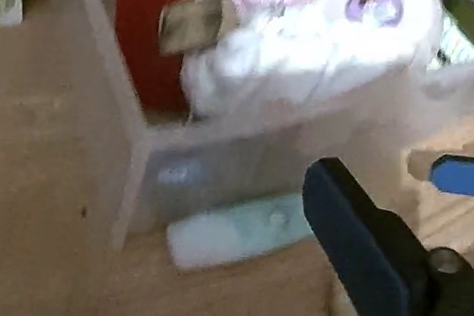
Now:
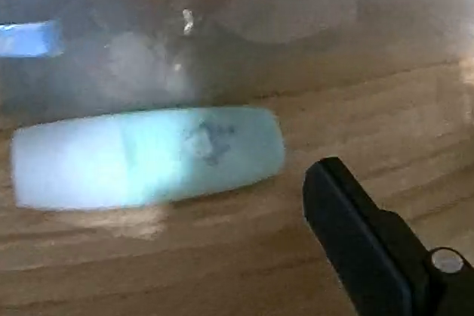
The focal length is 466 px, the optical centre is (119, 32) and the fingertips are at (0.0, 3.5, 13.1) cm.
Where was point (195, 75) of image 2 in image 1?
[263, 179]
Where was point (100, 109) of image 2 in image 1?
[208, 207]
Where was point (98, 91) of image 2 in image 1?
[213, 195]
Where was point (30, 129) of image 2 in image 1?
[178, 224]
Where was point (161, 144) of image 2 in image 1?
[256, 222]
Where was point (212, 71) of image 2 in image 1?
[272, 175]
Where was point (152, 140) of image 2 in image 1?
[247, 220]
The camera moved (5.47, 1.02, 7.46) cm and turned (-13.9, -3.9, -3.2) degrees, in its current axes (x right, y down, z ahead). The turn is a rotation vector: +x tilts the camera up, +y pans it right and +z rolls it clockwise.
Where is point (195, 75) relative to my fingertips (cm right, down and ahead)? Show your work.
Same point in image 1: (263, 179)
Lens distortion: too large to triangulate
Depth by eye ≈ 11.5 cm
Right of the camera = (x - centre x) × depth / focal length = (195 - 119) × 11.5 / 466 = 1.9 cm
Down from the camera = (y - centre y) × depth / focal length = (75 - 32) × 11.5 / 466 = 1.1 cm
From the fingertips = (right, down, depth) - fingertips = (1.9, 1.1, 11.5) - (0.0, 3.5, 13.1) = (1.9, -2.4, -1.6) cm
Between the fingers? no
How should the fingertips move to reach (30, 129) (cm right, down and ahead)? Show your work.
Same point in image 1: (178, 224)
Lens distortion: large, but it has little effect on this depth
Corrected for the turn = (178, 224) rotated by (13.9, 3.9, 3.2) degrees = (198, 106)
Disparity in x = 198 - 30 = 168 px
Pixels from centre = 198 - 119 = 79 px
Depth = (focal length × move right - pixels from centre × move ahead) / disparity = (466 × 5.47 - 79 × 7.46) / 168 = (2549.02 - 589.34) / 168 = 1959.68 / 168 = 11.7 cm
Right of the camera = (x - centre x) × depth / focal length = (30 - 119) × 11.7 / 466 = -2.2 cm
Down from the camera = (y - centre y) × depth / focal length = (129 - 32) × 11.7 / 466 = 2.4 cm
From the fingertips = (right, down, depth) - fingertips = (-2.2, 2.4, 11.7) - (0.0, 3.5, 13.1) = (-2.2, -1.1, -1.4) cm
Between the fingers? maybe
